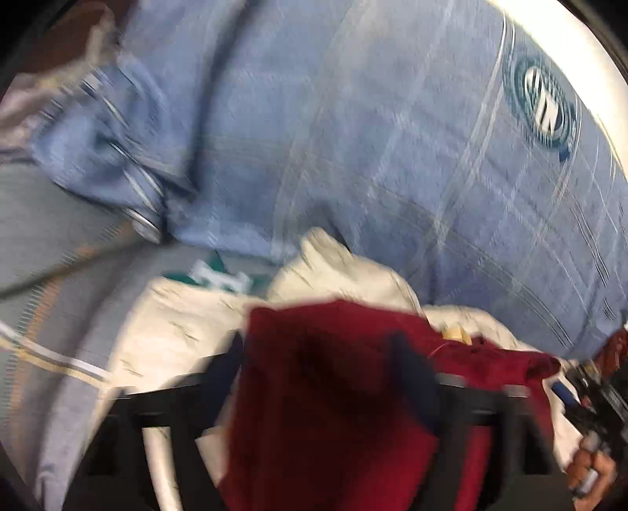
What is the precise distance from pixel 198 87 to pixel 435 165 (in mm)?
226

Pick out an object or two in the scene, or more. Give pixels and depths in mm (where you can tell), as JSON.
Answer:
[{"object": "cream floral cloth", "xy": [173, 330], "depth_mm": 156}, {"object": "grey striped bedsheet", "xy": [59, 275]}, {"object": "big blue plaid pillow", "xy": [353, 138], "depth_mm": 182}, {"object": "dark red garment", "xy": [334, 393]}]

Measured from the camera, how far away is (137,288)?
17.6 cm

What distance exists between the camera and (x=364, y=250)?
0.743ft

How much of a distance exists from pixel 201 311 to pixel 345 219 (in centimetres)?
14.5

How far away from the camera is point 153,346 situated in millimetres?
143

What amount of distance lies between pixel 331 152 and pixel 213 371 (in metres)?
0.18

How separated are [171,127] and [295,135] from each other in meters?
0.12

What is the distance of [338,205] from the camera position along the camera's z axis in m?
0.21

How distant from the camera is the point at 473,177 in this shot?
0.19m

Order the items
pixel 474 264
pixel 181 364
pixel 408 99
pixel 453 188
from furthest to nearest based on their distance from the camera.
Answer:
pixel 474 264 → pixel 453 188 → pixel 408 99 → pixel 181 364

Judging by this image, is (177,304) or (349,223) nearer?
(177,304)

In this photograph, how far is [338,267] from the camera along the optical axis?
9.10 inches

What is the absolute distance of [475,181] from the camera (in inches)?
7.42

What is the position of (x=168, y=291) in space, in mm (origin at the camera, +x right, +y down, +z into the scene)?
(-129, 21, 183)

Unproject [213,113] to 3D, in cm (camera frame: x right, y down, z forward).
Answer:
(-9.6, -14.3, 17.7)

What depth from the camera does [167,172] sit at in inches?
6.95

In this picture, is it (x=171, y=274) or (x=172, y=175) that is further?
(x=171, y=274)
